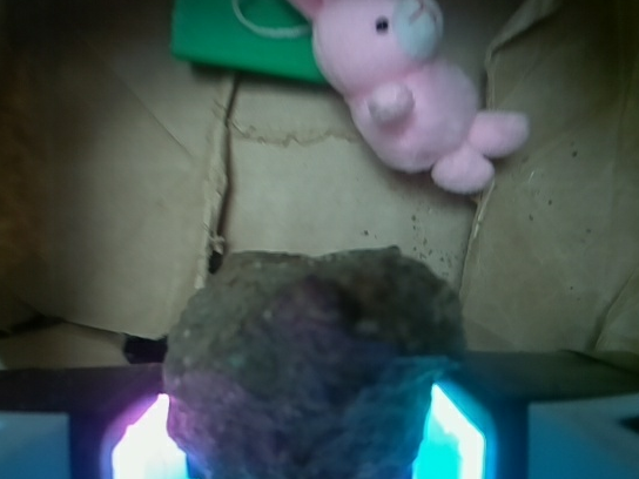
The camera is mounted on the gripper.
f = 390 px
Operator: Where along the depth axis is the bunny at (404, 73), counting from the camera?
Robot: Approx. 12.5 centimeters.
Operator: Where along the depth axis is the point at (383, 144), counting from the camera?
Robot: Approx. 13.6 centimeters.
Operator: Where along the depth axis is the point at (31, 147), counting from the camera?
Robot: Approx. 17.2 centimeters.
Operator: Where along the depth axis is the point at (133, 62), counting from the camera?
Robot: Approx. 17.3 centimeters.
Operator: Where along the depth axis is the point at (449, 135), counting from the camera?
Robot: Approx. 13.3 centimeters.
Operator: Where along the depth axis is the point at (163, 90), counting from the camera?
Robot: Approx. 17.3 centimeters.
